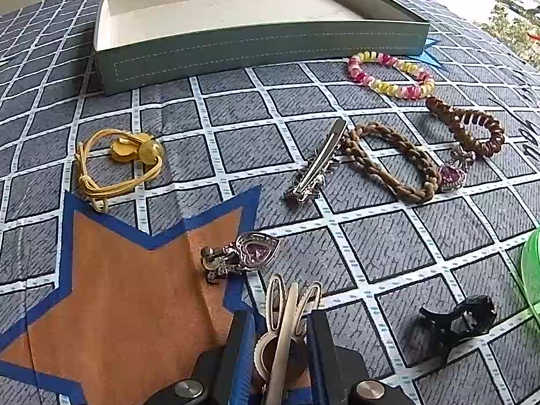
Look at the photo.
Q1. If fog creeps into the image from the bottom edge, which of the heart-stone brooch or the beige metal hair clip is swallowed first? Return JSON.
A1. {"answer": "the beige metal hair clip"}

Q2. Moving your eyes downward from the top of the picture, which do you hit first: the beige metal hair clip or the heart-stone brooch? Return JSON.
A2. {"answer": "the heart-stone brooch"}

